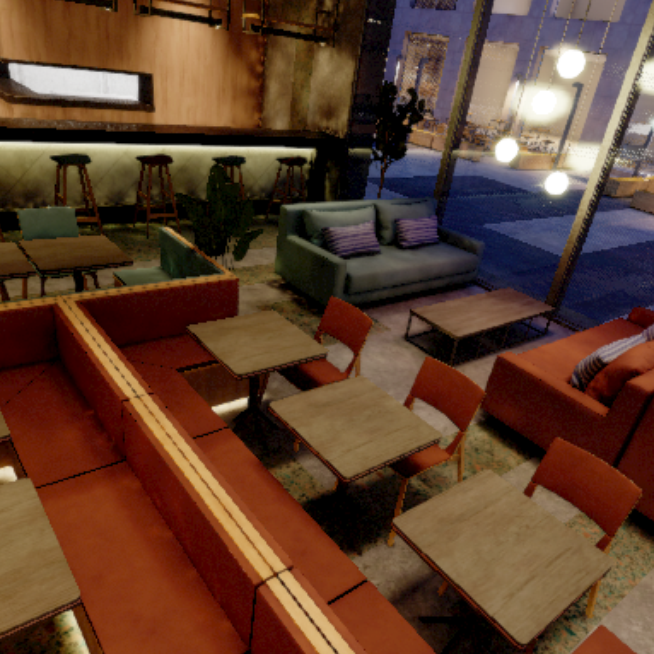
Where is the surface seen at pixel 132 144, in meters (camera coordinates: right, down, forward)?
(-2.44, -2.26, 7.11)

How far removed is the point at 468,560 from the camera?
1.99 meters

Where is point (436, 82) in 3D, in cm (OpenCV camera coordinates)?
(635, -1395, 3271)

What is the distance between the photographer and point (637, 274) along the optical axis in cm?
995

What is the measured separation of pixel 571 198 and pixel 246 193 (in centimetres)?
1114

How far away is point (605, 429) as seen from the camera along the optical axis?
3.44 m

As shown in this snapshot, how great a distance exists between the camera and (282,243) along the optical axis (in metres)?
5.99

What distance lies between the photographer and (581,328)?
606cm

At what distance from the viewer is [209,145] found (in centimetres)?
774

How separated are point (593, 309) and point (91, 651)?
25.4ft

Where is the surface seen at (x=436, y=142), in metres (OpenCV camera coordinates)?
(4.10, -6.78, 20.92)

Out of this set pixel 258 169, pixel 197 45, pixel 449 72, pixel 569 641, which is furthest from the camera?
pixel 449 72

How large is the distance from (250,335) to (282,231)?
9.08ft

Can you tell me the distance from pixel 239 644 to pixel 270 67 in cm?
963

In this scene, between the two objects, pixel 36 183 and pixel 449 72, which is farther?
pixel 449 72

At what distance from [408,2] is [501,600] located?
104 feet

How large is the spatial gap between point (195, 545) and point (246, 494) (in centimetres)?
51

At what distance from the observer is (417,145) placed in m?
21.5

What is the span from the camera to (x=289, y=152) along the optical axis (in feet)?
28.5

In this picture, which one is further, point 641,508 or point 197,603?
point 641,508

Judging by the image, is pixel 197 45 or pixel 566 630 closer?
pixel 566 630

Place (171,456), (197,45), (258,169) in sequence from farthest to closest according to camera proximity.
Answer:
(197,45)
(258,169)
(171,456)

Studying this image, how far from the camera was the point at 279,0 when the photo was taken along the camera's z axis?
9.26 m
